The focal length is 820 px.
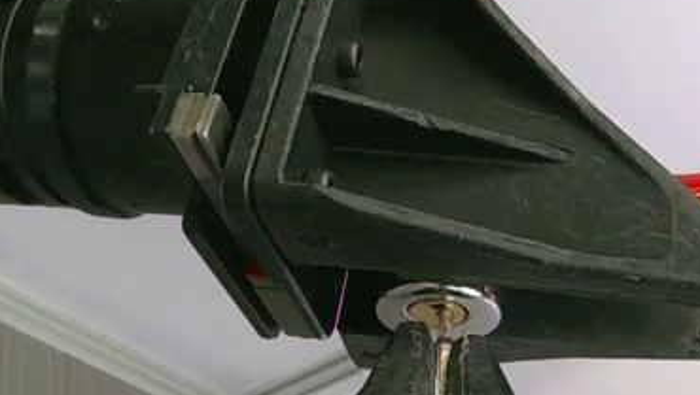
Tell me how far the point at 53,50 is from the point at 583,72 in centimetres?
63.4

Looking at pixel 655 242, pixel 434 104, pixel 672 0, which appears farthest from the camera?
pixel 672 0

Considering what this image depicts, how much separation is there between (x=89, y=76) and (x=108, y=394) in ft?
2.25

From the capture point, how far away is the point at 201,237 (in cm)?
15.1

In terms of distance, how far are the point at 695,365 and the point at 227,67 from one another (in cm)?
81.7

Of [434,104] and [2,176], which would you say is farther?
[2,176]

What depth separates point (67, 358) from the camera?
78.2cm

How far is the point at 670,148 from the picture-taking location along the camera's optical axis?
848mm

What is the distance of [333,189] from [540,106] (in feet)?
0.15

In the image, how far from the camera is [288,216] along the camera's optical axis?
136 millimetres

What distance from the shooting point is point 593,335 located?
6.18 inches

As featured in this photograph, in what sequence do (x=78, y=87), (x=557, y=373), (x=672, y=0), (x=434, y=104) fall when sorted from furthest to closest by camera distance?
(x=557, y=373) → (x=672, y=0) → (x=78, y=87) → (x=434, y=104)

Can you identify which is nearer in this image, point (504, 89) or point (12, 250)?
point (504, 89)

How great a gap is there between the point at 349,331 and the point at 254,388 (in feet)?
2.99

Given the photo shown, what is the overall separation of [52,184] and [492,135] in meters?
0.10

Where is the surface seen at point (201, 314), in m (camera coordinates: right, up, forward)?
(-0.158, -0.129, 0.916)

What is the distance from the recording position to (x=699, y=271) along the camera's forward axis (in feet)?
0.42

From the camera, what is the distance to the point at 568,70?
0.73 m

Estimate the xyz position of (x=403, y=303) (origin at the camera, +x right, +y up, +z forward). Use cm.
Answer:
(1.1, -2.1, 16.0)

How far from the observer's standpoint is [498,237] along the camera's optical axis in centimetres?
13.3

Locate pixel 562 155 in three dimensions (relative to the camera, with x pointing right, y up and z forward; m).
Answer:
(0.038, 0.007, 0.143)

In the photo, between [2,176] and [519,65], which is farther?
[2,176]

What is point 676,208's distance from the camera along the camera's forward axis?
0.14 m
